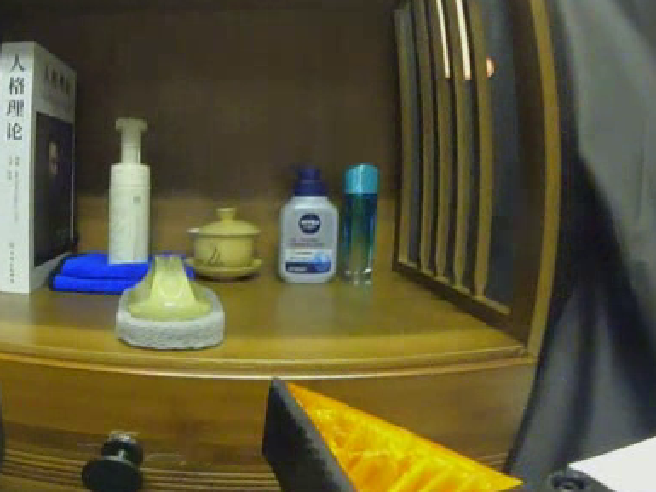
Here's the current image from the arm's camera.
Compute the depth of the drawer at column 65, row 406 in camera coordinates.
(a) 32.3 centimetres
(b) 17.8 centimetres
(a) 32.3 centimetres
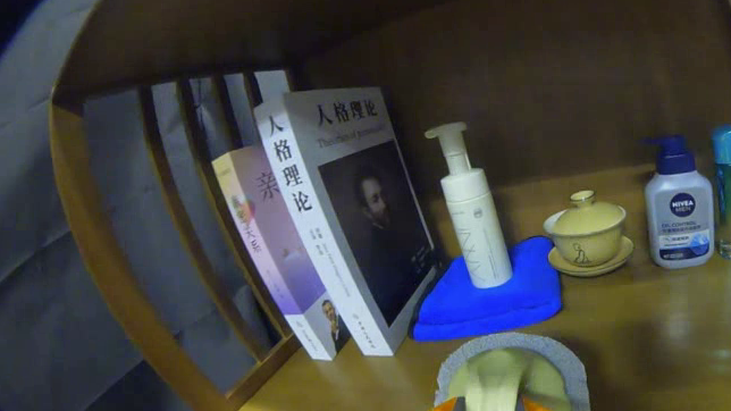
Compute the depth of the blue cloth at column 488, row 296 in camera coordinates.
(a) 43.7 centimetres
(b) 29.5 centimetres
(c) 96.0 centimetres
(d) 64.8 centimetres
(b) 29.5 centimetres
